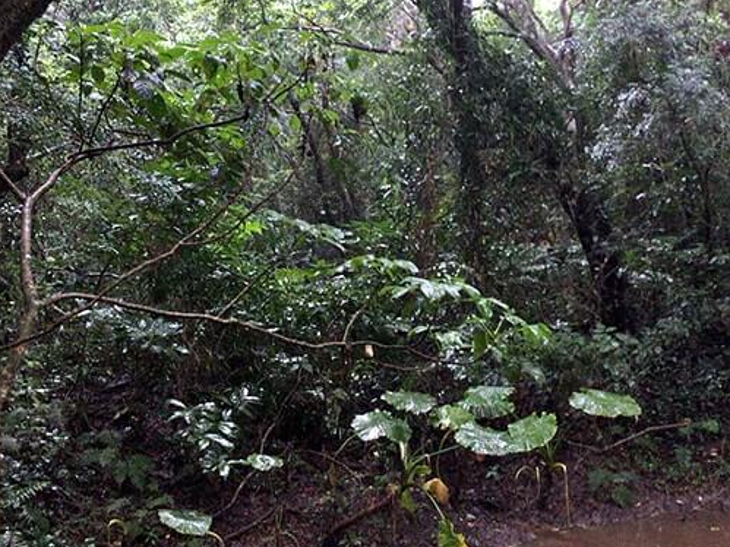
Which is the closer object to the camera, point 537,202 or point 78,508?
point 78,508

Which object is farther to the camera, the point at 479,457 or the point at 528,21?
the point at 528,21

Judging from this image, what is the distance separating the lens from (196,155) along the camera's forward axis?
3567 mm

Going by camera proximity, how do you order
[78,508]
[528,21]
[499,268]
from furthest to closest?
[528,21], [499,268], [78,508]

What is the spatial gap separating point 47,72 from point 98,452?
86.6 inches

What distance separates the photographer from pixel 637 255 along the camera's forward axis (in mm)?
6019

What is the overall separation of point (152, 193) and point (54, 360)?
1.15 m

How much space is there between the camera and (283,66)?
12.3ft

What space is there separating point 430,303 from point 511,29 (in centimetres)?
408

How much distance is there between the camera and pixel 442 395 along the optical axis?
16.4ft

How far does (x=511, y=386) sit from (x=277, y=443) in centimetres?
150

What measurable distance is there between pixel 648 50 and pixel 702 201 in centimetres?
128

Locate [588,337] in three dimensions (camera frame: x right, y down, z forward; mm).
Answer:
(1689, 480, 5801)

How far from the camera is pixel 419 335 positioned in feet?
16.4

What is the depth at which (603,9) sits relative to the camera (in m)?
6.91

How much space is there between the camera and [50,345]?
179 inches

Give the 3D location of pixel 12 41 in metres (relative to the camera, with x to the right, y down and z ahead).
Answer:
(-0.97, -0.64, 2.22)

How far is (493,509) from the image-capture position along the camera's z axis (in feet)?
16.0

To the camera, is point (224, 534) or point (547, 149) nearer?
point (224, 534)

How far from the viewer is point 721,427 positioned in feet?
18.7

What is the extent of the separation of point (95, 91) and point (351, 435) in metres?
2.39

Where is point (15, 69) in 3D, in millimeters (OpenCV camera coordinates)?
(-1768, -1035, 4060)

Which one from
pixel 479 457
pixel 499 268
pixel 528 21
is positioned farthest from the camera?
pixel 528 21
